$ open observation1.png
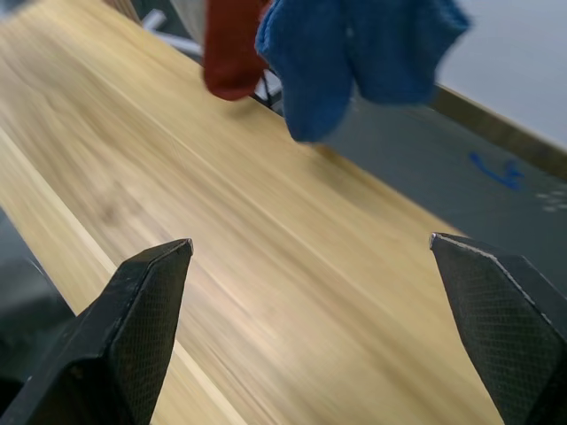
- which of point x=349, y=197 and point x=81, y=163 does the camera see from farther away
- Point x=81, y=163.
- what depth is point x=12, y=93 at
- ~0.464 m.
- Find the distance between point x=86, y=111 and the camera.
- ~0.420 m.
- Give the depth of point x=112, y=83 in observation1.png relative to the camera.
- ~0.441 m.
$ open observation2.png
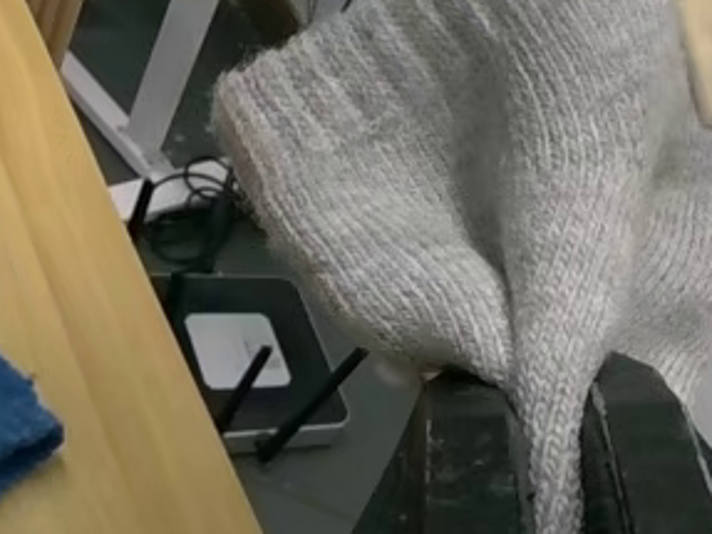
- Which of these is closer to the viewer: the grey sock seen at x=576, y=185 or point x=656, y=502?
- Point x=656, y=502.
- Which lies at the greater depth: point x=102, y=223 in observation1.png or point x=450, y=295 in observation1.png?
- Point x=102, y=223 in observation1.png.
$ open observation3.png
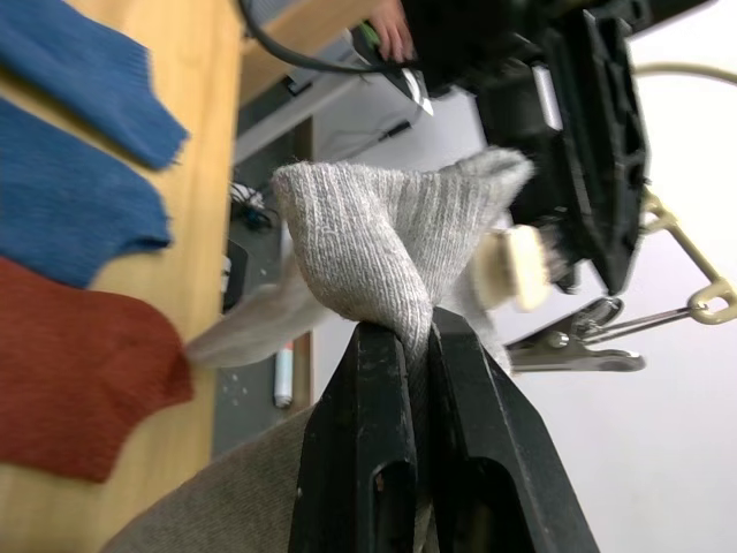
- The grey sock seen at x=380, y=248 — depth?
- ~0.091 m.
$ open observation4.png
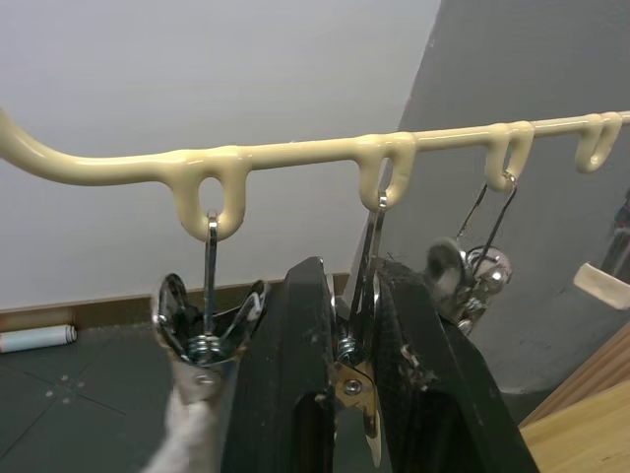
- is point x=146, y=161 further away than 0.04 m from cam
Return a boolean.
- True
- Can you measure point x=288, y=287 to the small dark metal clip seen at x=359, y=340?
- ~0.022 m.
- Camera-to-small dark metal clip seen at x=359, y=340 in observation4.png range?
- ~0.088 m.
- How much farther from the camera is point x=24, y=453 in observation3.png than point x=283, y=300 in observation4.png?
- 0.111 m.
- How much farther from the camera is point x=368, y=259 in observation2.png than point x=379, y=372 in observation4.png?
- 0.021 m.
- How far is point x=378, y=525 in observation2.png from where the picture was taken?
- ~0.072 m.
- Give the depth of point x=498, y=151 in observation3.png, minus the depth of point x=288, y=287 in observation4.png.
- 0.032 m.
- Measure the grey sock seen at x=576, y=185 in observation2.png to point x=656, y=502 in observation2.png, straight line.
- ~0.038 m.
